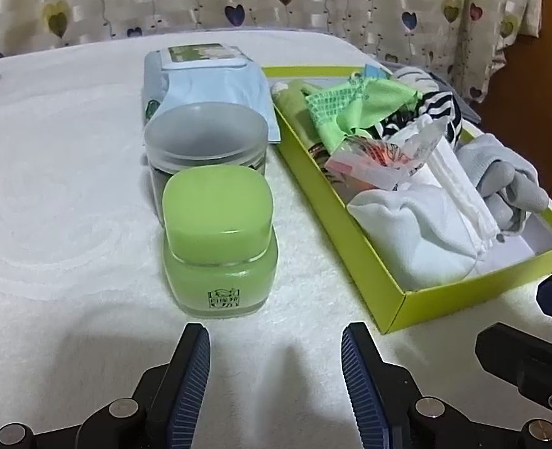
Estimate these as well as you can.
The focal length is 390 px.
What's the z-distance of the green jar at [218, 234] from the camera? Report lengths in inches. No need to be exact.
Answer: The depth is 6 inches.
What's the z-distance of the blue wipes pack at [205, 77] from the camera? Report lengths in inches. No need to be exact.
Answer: The depth is 10 inches.
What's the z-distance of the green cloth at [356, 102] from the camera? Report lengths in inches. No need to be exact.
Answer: The depth is 10 inches.
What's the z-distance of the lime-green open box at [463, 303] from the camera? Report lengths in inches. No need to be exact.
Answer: The depth is 7 inches.
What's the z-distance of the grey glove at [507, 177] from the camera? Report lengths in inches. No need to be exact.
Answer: The depth is 8 inches.
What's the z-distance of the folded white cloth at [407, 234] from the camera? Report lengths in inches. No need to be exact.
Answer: The depth is 7 inches.
